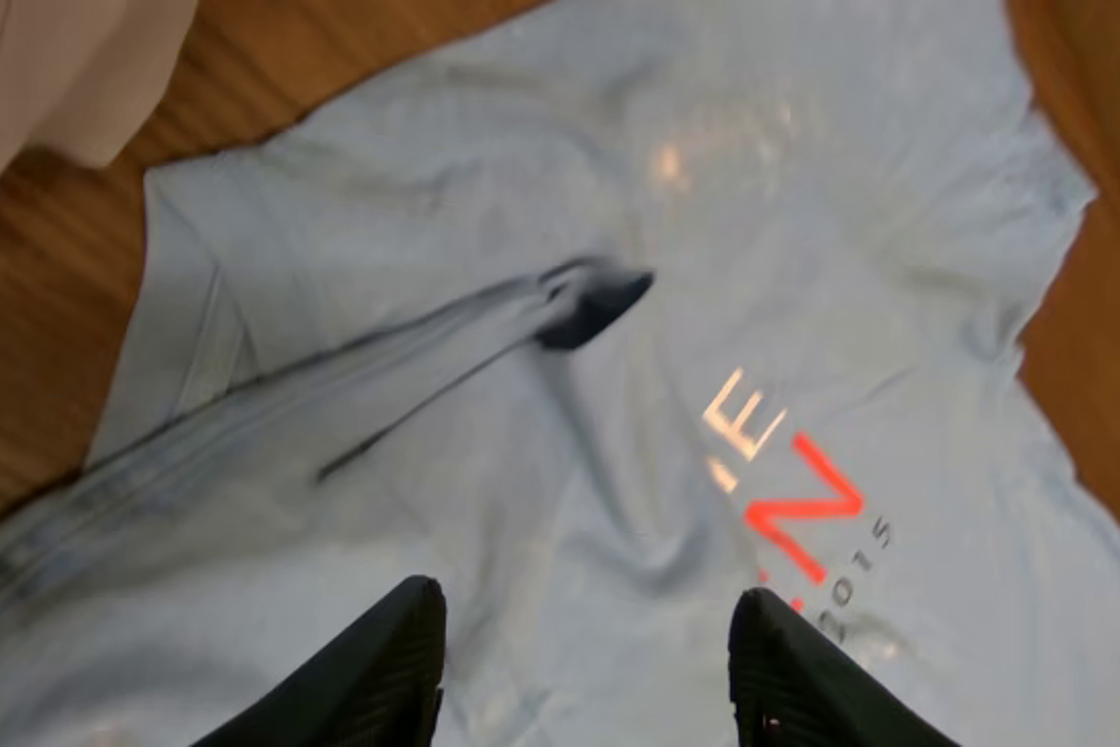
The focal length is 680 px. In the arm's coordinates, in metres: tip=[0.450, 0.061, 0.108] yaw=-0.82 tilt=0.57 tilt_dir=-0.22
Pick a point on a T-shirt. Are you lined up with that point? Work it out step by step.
T-shirt: pixel (791, 154)
Where the gripper would land: (403, 435)
Offset right in the picture: about 0.143 m
Offset up in the picture: about 0.092 m
Picture right, in the arm's axes = (cos(yaw), sin(yaw)) = (cos(-0.82), sin(-0.82)) = (0.682, -0.731)
Picture up, in the arm's axes = (-sin(yaw), cos(yaw)) = (0.731, 0.682)
Move = offset right * picture right + offset up * picture up = 0.143 * (0.682, -0.731) + 0.092 * (0.731, 0.682) = (0.165, -0.042) m
Goal = tip + move = (0.450, 0.061) + (0.165, -0.042) = (0.615, 0.019) m
Length of the move = sqrt(0.165^2 + (-0.042)^2) = 0.170 m
Lined up (within 0.02 m)? 0.170 >= 0.02, so no
